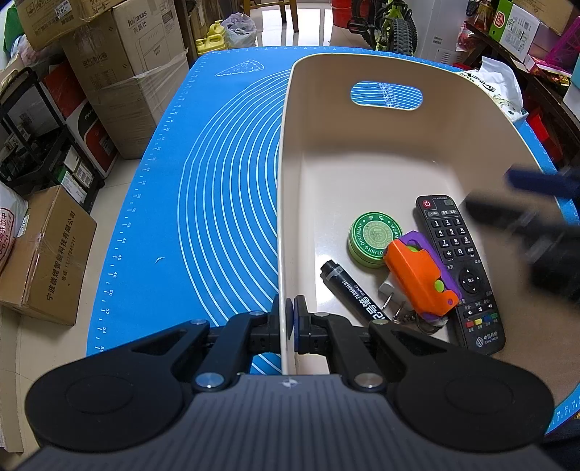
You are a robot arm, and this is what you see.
**Of the spot at 383,230 and the mat at 203,203, which lies nearer to the camera?**
spot at 383,230

**Distance of the orange-and-purple toy at 420,273 from camera < 40 cm?**
Yes

**Find the distance between the green ointment tin at 373,236 and the camera. I need it in cm.**
22.3

**How far off is the black marker at 353,290 from whoever took this picture (cm)?**
20.7

**Checking: how far is the black remote at 460,267 from my camera right now (cm)?**
20.4

